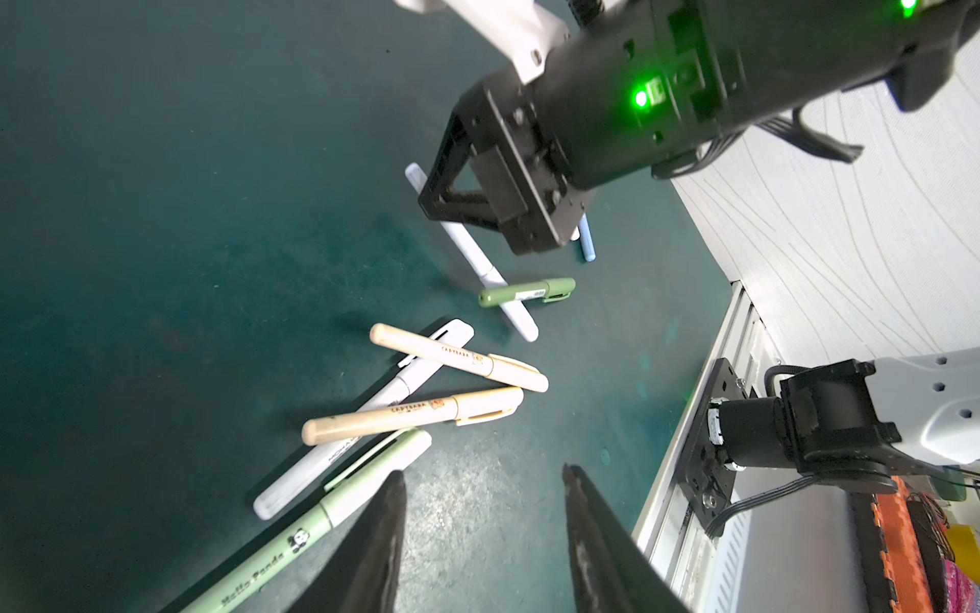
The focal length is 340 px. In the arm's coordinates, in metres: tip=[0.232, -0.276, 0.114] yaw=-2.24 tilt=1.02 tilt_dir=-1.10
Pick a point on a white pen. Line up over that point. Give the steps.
White pen: pixel (454, 333)
Where the gripper would land: (365, 477)
Offset right in the picture: about 0.045 m
Offset up in the picture: about 0.077 m
Picture right, in the arm's axes = (cos(yaw), sin(yaw)) = (cos(-2.24), sin(-2.24)) = (-0.620, -0.784)
Picture up, in the arm's axes = (-sin(yaw), cos(yaw)) = (0.784, -0.620)
Move = offset right * picture right + offset up * picture up = 0.045 * (-0.620, -0.784) + 0.077 * (0.784, -0.620) = (0.032, -0.083) m
New position = tip + move = (0.232, -0.276) + (0.032, -0.083) = (0.264, -0.359) m
Length of the move = sqrt(0.032^2 + (-0.083)^2) = 0.089 m
Lined up to begin with (within 0.02 m)? 0.089 >= 0.02, so no
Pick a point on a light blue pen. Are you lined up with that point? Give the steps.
Light blue pen: pixel (587, 245)
Where the gripper would land: (365, 477)
Offset right in the picture: about 0.193 m
Offset up in the picture: about 0.186 m
Picture right, in the arm's axes = (cos(yaw), sin(yaw)) = (cos(-2.24), sin(-2.24)) = (-0.620, -0.784)
Picture up, in the arm's axes = (-sin(yaw), cos(yaw)) = (0.784, -0.620)
Move = offset right * picture right + offset up * picture up = 0.193 * (-0.620, -0.784) + 0.186 * (0.784, -0.620) = (0.026, -0.267) m
New position = tip + move = (0.232, -0.276) + (0.026, -0.267) = (0.258, -0.543) m
Length of the move = sqrt(0.026^2 + (-0.267)^2) = 0.268 m
Lined up (within 0.02 m)? 0.268 >= 0.02, so no
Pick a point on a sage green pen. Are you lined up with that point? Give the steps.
Sage green pen: pixel (553, 290)
Where the gripper would land: (365, 477)
Offset right in the picture: about 0.129 m
Offset up in the picture: about 0.122 m
Picture right, in the arm's axes = (cos(yaw), sin(yaw)) = (cos(-2.24), sin(-2.24)) = (-0.620, -0.784)
Picture up, in the arm's axes = (-sin(yaw), cos(yaw)) = (0.784, -0.620)
Move = offset right * picture right + offset up * picture up = 0.129 * (-0.620, -0.784) + 0.122 * (0.784, -0.620) = (0.016, -0.177) m
New position = tip + move = (0.232, -0.276) + (0.016, -0.177) = (0.248, -0.453) m
Length of the move = sqrt(0.016^2 + (-0.177)^2) = 0.178 m
Lined up (within 0.02 m)? 0.178 >= 0.02, so no
